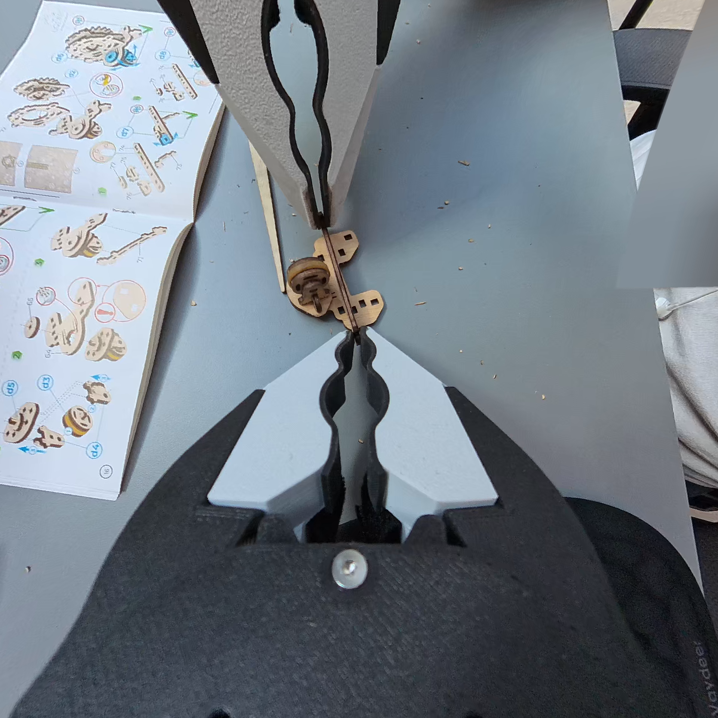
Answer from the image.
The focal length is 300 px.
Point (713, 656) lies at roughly 5 in from the camera.
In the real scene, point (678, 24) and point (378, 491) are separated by 86 in, point to point.
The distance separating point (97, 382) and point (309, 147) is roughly 7 in.
